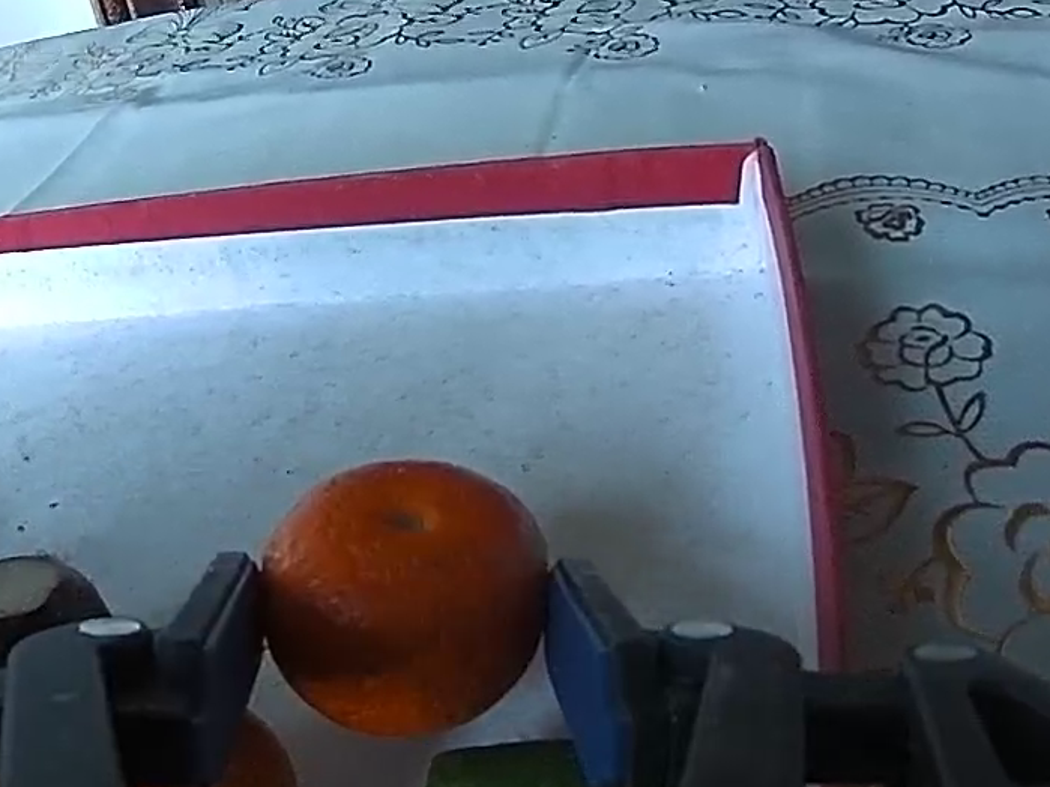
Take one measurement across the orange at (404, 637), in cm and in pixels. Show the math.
True size ~ 3.6 cm
Opposite edges: (404, 461), (404, 735)
Size in the image = 735 - 461 = 274 px
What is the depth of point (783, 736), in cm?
7.5
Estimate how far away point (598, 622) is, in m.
0.11
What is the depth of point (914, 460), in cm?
20.2
